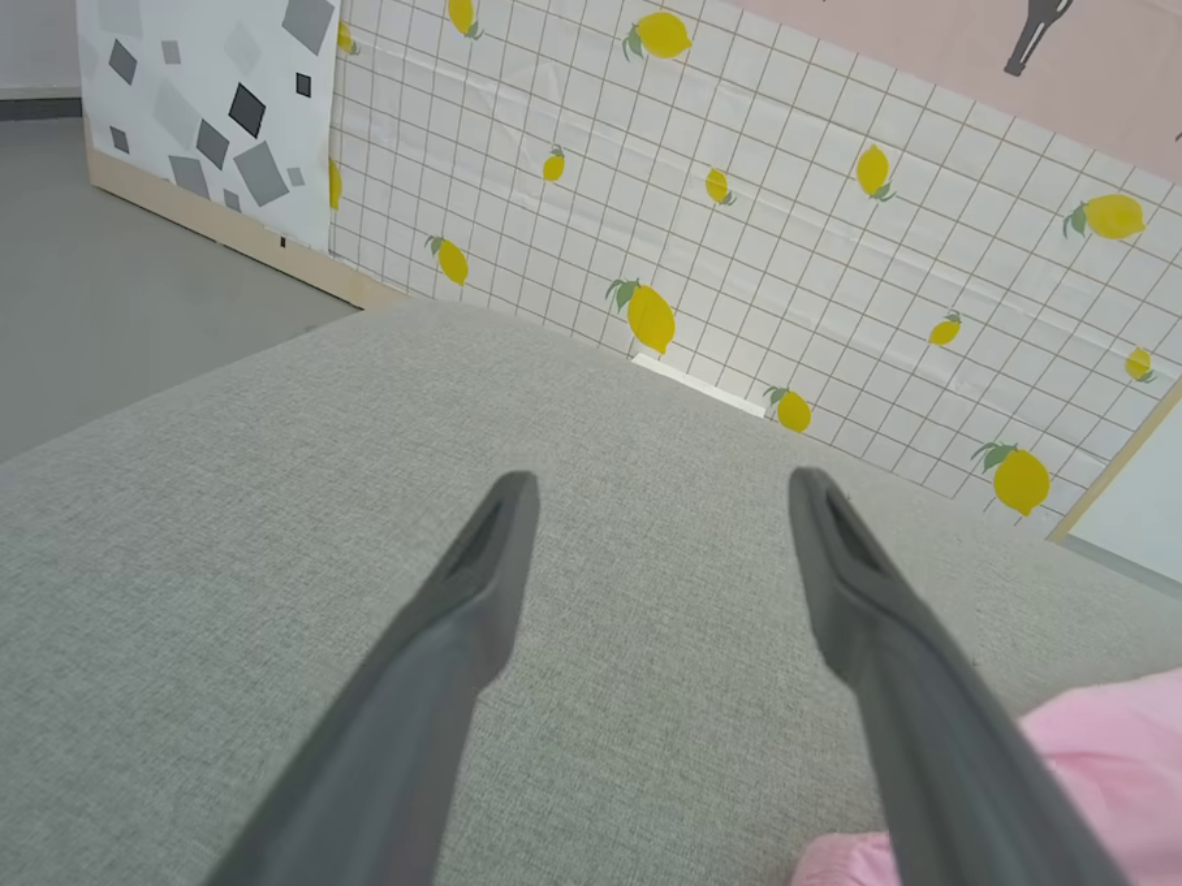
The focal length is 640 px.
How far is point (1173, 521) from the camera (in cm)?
102.8
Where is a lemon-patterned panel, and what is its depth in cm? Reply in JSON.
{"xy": [794, 221], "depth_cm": 84.4}
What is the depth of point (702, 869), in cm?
18.8
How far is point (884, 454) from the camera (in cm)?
94.5
